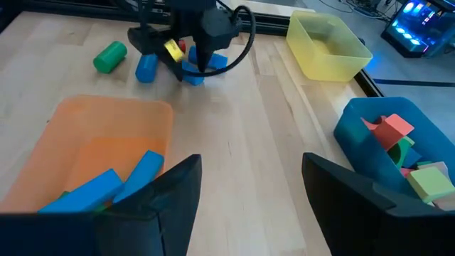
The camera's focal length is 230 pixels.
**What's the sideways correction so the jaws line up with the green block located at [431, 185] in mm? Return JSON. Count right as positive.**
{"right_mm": 213}

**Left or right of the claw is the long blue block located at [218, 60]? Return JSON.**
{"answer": "left"}

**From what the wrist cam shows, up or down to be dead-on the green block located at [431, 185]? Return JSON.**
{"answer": "down"}

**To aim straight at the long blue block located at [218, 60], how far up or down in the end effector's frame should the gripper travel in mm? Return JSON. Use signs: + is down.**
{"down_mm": -20}

